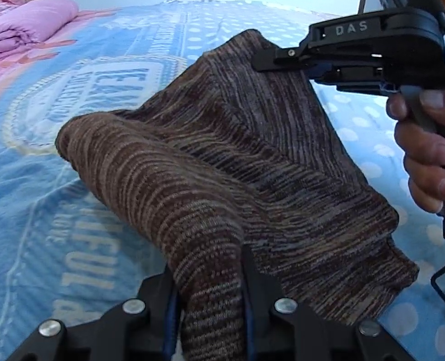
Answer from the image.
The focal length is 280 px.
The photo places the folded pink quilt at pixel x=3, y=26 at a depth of 0.579 m.
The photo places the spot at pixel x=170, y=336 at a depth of 0.071 m.
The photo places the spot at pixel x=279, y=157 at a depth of 0.188 m.
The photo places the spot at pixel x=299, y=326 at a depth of 0.067 m.
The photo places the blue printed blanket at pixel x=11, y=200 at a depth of 0.230 m.
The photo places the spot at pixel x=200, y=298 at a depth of 0.091 m.
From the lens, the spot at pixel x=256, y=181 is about 0.175 m away.
